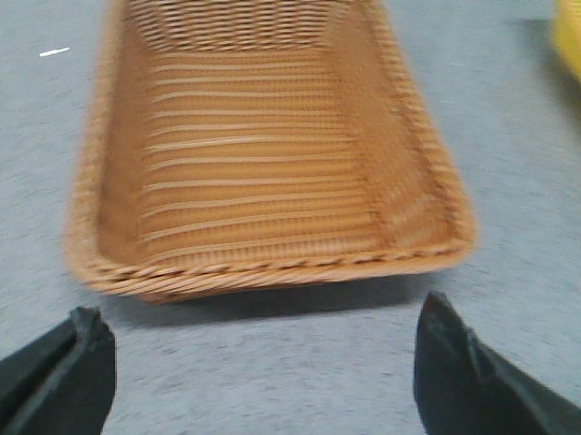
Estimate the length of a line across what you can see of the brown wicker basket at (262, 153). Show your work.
Actual span: about 23.9 cm
Opposite edges: (84, 150), (444, 150)
Span in the image = 444 - 84 = 360 px
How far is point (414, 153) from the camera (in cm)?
37.7
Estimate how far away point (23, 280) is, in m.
0.350
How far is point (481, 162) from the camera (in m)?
0.461
